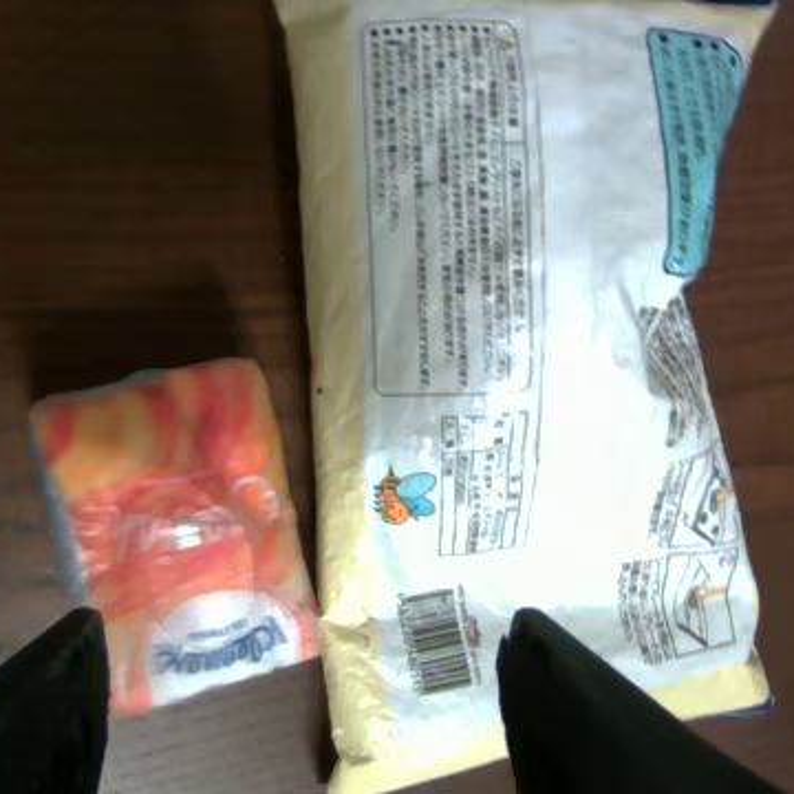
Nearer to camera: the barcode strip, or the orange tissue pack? the orange tissue pack
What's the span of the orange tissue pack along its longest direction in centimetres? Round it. approx. 7 cm
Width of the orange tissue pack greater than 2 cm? yes
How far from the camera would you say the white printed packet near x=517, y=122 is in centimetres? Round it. approx. 15 cm
